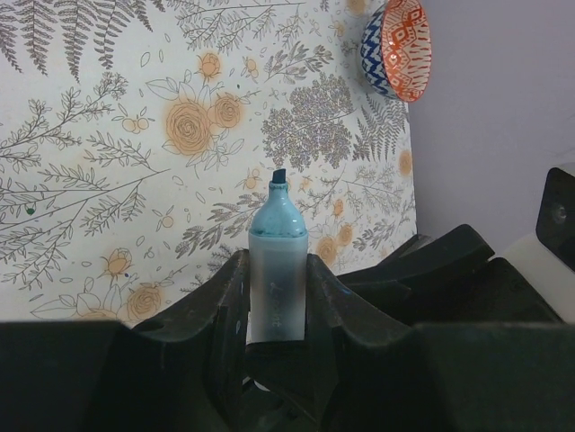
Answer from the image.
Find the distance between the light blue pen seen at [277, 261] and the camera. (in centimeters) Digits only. 13.7
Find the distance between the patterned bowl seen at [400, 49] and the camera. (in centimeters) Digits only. 44.7
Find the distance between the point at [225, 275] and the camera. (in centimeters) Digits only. 11.4
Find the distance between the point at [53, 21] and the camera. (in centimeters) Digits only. 21.3
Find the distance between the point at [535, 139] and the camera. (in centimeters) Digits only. 46.7
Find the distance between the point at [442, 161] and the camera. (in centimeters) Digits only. 56.3
